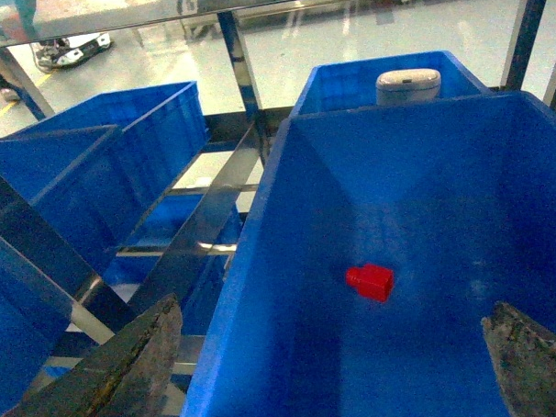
The distance separating the small red plastic block located at (372, 279) from the fingertips is 37cm.
